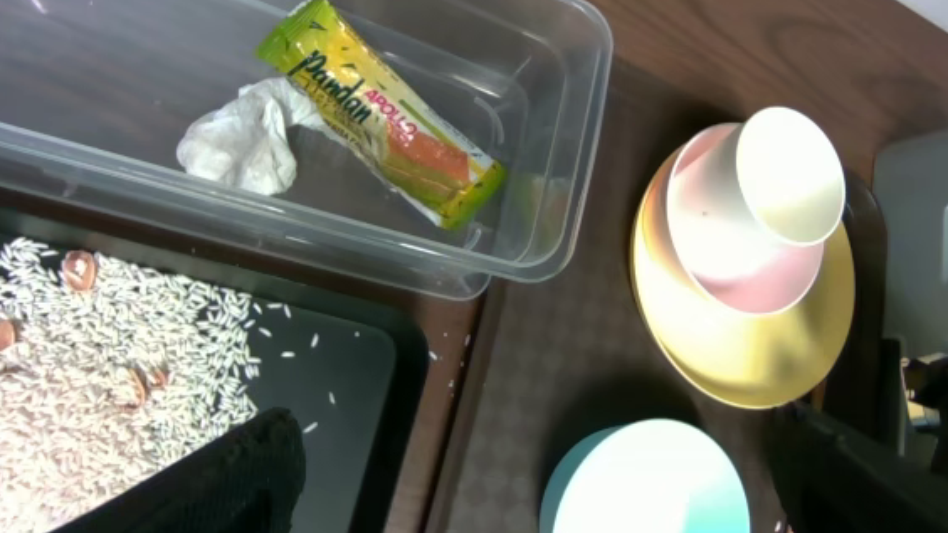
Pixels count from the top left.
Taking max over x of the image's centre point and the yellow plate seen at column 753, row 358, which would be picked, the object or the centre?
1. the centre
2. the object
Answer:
2
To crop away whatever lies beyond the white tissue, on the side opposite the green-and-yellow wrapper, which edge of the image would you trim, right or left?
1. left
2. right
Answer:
1
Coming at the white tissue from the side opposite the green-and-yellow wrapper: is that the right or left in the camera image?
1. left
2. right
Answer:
1
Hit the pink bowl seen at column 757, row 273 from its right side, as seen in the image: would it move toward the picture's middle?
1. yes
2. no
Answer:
1
